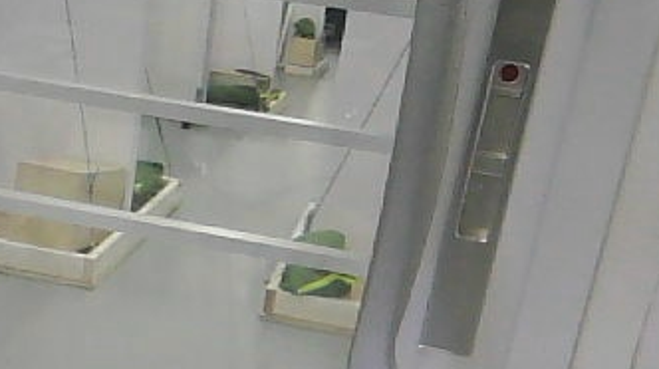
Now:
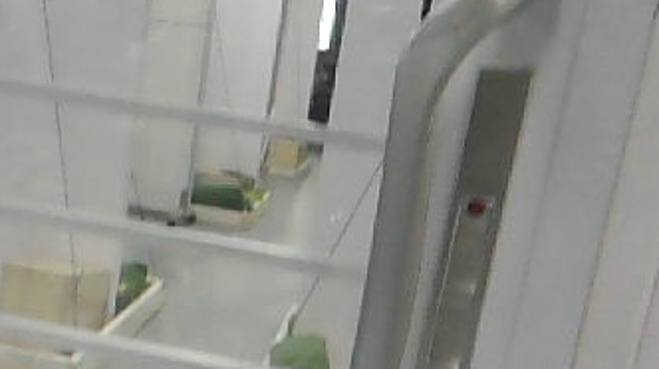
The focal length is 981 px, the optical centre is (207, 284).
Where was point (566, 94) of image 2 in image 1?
out of view
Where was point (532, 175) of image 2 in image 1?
[570, 38]
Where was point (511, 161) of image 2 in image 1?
[547, 23]
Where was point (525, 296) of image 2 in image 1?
[558, 167]
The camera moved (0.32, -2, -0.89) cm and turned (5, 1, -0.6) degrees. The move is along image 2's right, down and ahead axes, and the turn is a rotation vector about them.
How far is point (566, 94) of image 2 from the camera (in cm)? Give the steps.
Match in image 1: out of view, so can't triangulate
Estimated depth ≈ 48.2 cm
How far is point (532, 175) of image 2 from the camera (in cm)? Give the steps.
Match in image 1: (570, 38)
Lens distortion: small
Without the rotation = (570, 38) rotated by (-5, -1, 0.6) degrees = (547, 132)
Disparity in y = 132 - 175 = -43 px
Pixels from centre = 132 - 284 = -152 px
Depth = (focal length · move down - pixels from centre · move ahead) / disparity = (981 · (-2) - (-152) · (-0.89)) / (-43) = (-1962 - 135.28) / (-43) = -2097.28 / (-43) = 48.8 cm
